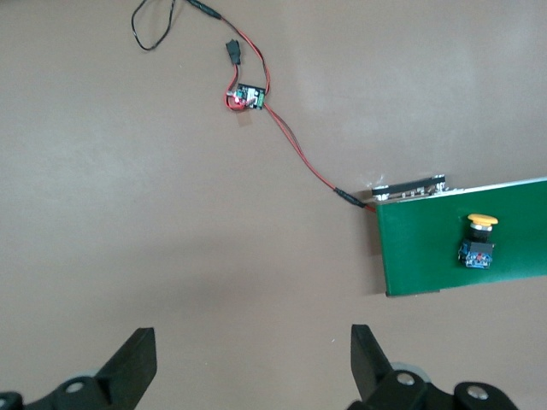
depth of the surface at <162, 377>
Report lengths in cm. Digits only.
65.0
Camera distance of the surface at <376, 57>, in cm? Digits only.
54.9
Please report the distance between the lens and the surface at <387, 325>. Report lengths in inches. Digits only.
23.9
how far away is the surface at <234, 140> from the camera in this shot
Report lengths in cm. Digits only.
58.3
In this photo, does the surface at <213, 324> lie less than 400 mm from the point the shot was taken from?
No
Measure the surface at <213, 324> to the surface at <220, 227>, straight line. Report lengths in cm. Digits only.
18.8
